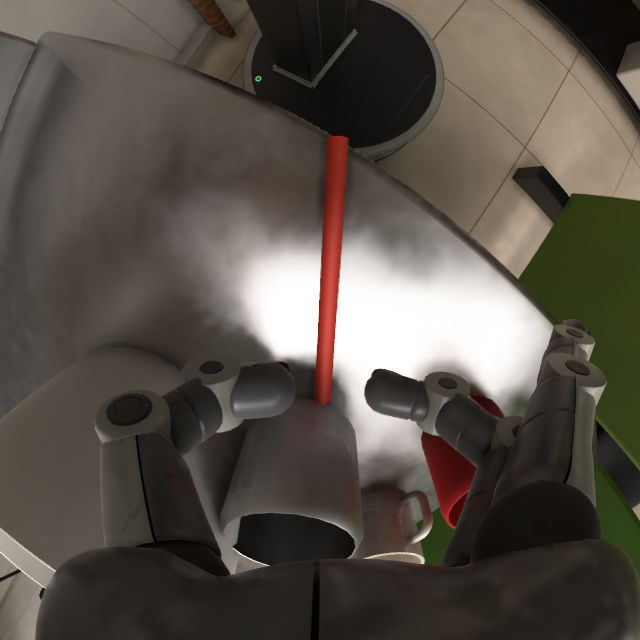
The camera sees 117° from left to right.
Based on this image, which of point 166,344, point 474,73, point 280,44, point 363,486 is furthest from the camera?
point 474,73

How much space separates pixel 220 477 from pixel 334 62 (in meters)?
0.98

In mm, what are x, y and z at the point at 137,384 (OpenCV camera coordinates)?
(-159, 56, 237)

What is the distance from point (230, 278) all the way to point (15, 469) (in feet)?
0.74

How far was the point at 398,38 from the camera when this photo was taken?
0.63m

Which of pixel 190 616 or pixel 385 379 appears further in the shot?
pixel 385 379

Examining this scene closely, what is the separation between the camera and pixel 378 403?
13.0cm

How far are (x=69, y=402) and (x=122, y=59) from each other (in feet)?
1.02

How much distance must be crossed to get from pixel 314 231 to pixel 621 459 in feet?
3.93

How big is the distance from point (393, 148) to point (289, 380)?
85.3 centimetres

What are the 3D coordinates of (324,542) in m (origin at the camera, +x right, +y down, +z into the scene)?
(0.004, 0.217, 0.252)

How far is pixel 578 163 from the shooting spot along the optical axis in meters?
0.93

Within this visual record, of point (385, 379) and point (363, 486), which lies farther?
point (363, 486)

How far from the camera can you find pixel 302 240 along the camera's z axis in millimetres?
247

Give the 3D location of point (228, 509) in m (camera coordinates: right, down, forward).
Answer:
(-0.069, 0.144, 0.200)

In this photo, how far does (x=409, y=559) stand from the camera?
0.981 ft

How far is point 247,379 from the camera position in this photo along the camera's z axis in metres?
0.12

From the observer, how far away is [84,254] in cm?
25.4

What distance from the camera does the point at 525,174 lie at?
2.965ft

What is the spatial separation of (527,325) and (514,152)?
1120mm

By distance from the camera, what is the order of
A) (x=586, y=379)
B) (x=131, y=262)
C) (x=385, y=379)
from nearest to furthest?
(x=586, y=379), (x=385, y=379), (x=131, y=262)

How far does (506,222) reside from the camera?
106.6cm

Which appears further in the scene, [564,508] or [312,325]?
[312,325]
